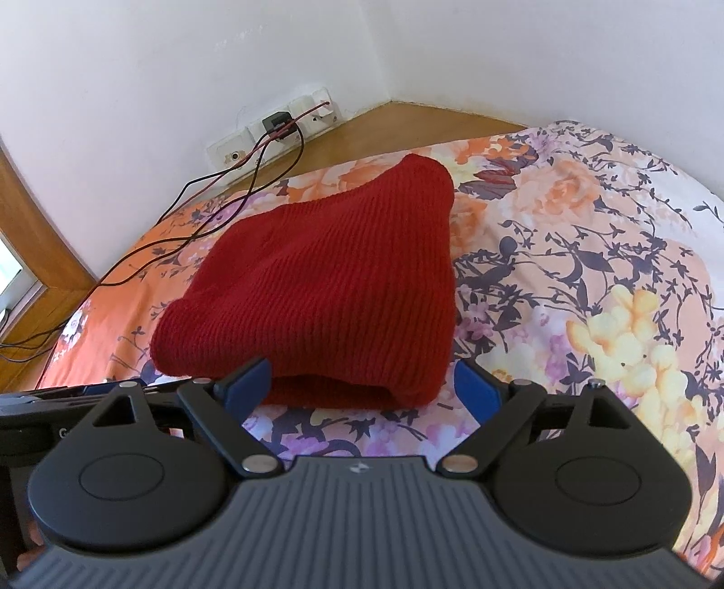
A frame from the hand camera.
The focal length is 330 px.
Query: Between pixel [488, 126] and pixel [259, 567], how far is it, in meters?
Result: Roughly 0.613 m
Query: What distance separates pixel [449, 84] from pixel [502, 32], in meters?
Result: Roughly 0.182 m
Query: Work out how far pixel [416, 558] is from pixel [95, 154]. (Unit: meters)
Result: Roughly 0.693 m
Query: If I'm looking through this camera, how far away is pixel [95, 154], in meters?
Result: Roughly 0.443 m
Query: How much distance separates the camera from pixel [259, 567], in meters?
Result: Roughly 0.033 m
